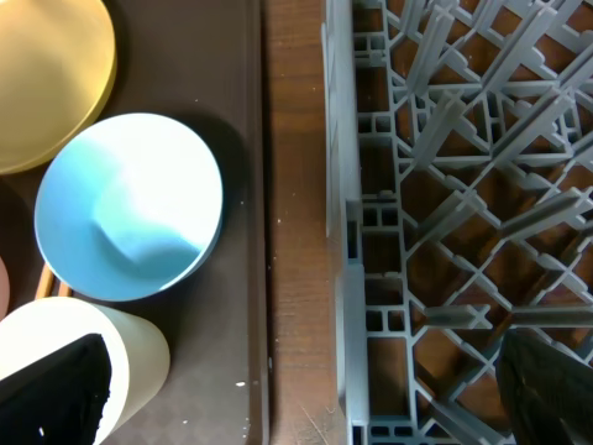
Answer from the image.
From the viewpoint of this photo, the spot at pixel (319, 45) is 0.316 m away.
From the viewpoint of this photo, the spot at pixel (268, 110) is 0.304 m away.
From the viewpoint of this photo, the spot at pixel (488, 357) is 0.238 m away.
